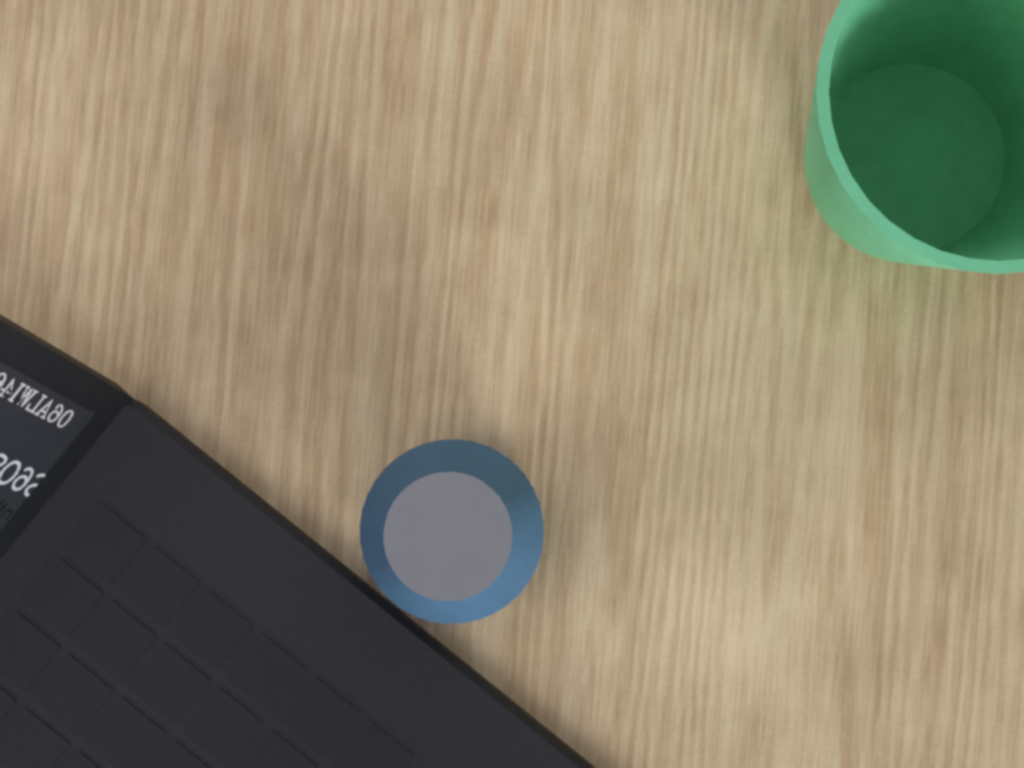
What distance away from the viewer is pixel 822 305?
22.98 inches

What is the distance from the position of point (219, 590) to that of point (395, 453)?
0.205 feet

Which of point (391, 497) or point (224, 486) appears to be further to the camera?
point (224, 486)

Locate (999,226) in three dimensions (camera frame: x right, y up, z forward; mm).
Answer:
(132, 43, 557)

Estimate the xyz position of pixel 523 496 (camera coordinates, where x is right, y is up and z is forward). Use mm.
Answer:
(3, -28, 503)

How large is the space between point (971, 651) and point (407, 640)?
159 millimetres

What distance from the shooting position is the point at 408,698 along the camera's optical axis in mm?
568

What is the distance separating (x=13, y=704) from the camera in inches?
22.33

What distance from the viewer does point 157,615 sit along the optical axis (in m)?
0.57

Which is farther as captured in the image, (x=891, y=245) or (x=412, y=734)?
(x=412, y=734)

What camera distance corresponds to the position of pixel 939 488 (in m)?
0.58

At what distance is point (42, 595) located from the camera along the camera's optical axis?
568 millimetres

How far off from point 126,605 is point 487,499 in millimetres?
141

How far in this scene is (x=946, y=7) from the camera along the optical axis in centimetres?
53.5

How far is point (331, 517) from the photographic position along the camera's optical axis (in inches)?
22.90

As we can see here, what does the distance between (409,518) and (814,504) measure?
15.1cm
